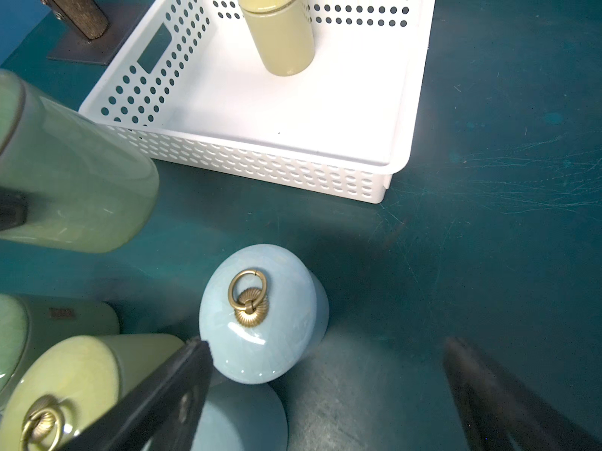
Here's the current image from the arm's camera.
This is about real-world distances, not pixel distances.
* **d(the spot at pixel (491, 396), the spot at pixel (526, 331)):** 20 cm
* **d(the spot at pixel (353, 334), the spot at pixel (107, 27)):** 62 cm
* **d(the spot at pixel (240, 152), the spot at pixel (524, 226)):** 29 cm
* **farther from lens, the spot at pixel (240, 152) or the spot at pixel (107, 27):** the spot at pixel (107, 27)
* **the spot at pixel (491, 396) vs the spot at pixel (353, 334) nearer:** the spot at pixel (491, 396)
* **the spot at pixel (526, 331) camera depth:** 21 cm
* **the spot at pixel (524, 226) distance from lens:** 23 cm
